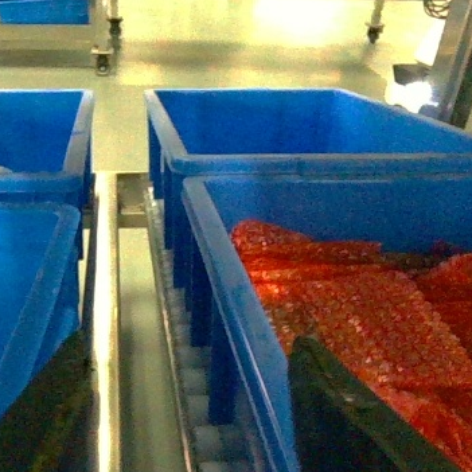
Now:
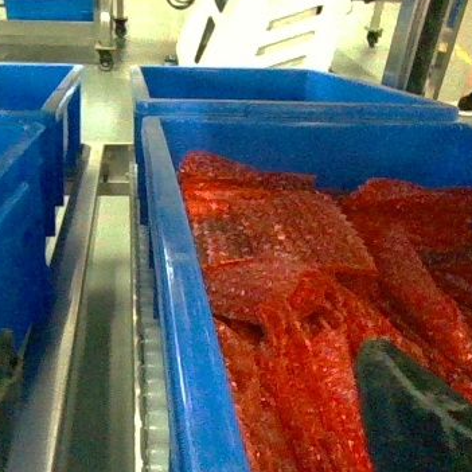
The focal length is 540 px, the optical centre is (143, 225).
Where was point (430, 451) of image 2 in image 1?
on the gripper
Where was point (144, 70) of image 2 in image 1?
[161, 98]
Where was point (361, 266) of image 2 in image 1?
[465, 380]
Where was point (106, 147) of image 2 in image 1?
[119, 176]
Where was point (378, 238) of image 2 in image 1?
out of view
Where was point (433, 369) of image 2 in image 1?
out of view
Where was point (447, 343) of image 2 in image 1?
out of view
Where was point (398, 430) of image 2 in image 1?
on the gripper
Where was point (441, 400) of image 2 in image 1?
on the gripper
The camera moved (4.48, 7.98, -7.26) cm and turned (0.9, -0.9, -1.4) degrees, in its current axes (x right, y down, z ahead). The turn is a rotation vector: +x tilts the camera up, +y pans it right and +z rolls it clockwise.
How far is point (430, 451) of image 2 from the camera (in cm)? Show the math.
Match in image 1: it moves with the camera, so can't triangulate
Depth by eye ≈ 7.8 cm
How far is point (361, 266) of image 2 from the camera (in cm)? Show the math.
Match in image 1: (465, 380)
Lens distortion: small
Corrected for the turn = (465, 380) rotated by (-0.9, 0.9, 1.4) degrees = (474, 399)
Parallax in y = 399 - 266 = 133 px
Pixels from centre = 399 - 225 = 174 px
Depth = (focal length × move down - pixels from centre × move ahead) / parallax = (540 × 7.98 - 174 × (-7.26)) / 133 = (4309.2 - (-1263.24)) / 133 = 5572.44 / 133 = 41.9 cm
